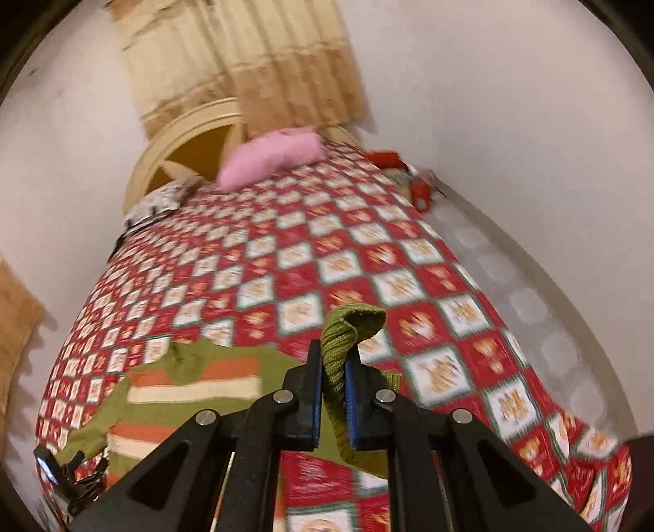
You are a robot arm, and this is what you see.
Range to the spot at pixel (295,323) (inches)? Answer in a sentence.
By my estimate, the spot at pixel (295,323) is 18.3 inches from the camera.

Distance of the spot at pixel (264,390) relative to the spot at pixel (295,323) (inches)? Answer in a sentence.
Between the spot at pixel (295,323) and the spot at pixel (264,390), the distance is 5.6 inches.

How far into the scene is the spot at pixel (431,347), counting from the camera (inches)? Answer in a sentence.
The distance from the camera to the spot at pixel (431,347) is 14.4 inches.

Please compute the straight-line distance between the spot at pixel (378,294) and the spot at pixel (203,352). (in inches) Answer in a sentence.
The spot at pixel (203,352) lies at a distance from the spot at pixel (378,294) of about 14.5 inches.

Estimate the camera's range to the spot at pixel (203,352). (in inches) Answer in a sentence.
By my estimate, the spot at pixel (203,352) is 17.9 inches from the camera.

The spot at pixel (378,294) is how far from the camera (inches)? Answer in a sentence.
Along the camera's viewing axis, the spot at pixel (378,294) is 18.4 inches out.

what's the real distance the spot at pixel (431,347) to the spot at pixel (517,286)
(in inches) Answer in a sentence.
Between the spot at pixel (431,347) and the spot at pixel (517,286), the distance is 42.6 inches.

